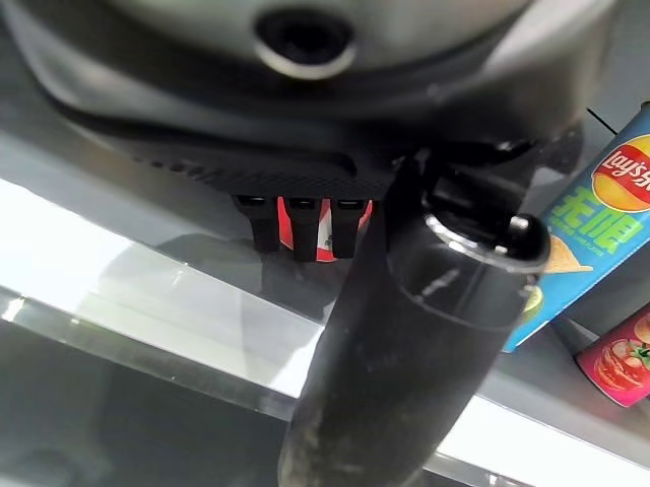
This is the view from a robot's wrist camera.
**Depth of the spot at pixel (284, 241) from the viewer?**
Approx. 6.6 inches

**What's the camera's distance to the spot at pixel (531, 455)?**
Approx. 6.1 inches

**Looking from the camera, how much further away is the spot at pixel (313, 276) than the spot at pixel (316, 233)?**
Approx. 1.0 inches

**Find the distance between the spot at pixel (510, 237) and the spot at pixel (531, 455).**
Approx. 6.3 inches

